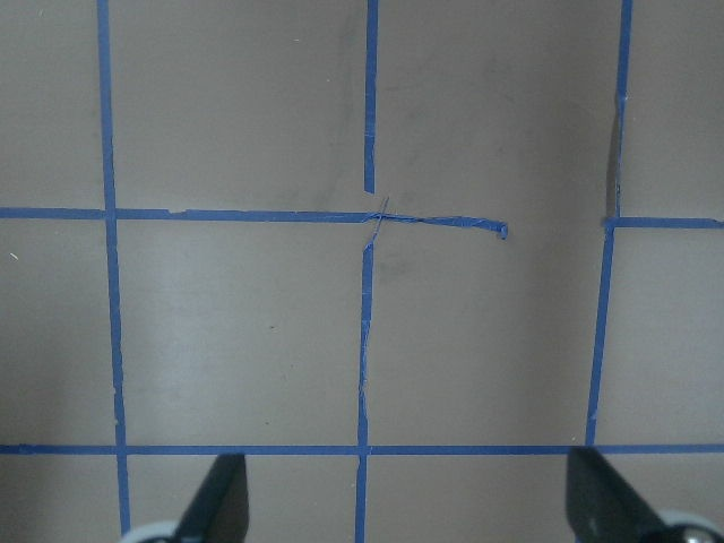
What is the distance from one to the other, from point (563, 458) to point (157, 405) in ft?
1.374

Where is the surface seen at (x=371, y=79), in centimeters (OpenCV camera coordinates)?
(0.7, -18.0, 48.8)

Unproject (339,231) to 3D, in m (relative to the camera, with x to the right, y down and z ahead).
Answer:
(-0.023, -0.041, 0.506)

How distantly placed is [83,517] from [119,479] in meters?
0.057

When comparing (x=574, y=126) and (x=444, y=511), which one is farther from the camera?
(x=444, y=511)

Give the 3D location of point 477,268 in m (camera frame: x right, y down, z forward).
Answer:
(0.112, -0.005, 0.516)

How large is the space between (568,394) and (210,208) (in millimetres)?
402

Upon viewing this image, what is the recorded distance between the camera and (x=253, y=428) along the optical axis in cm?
52.9

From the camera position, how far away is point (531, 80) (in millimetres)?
493

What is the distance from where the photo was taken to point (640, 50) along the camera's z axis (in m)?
0.493

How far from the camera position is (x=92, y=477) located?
0.530m

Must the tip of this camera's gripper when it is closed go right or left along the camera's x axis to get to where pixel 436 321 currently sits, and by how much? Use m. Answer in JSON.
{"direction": "right", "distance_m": 0.060}

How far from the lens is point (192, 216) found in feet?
1.636

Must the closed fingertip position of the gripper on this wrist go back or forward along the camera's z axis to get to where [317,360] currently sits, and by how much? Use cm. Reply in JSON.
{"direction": "forward", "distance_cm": 36.2}

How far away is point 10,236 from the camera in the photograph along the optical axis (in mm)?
495

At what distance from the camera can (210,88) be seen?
48.3 centimetres

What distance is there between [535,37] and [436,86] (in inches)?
4.04

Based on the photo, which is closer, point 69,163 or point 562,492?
point 69,163

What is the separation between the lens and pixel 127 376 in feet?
1.698

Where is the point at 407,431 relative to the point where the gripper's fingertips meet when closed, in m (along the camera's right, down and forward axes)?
(0.033, 0.104, 0.376)

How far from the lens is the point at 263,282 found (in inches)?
20.07

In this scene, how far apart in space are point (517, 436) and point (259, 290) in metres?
0.302

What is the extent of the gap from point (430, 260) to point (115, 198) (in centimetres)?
30.4

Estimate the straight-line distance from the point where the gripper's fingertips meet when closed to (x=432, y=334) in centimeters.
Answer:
36.7
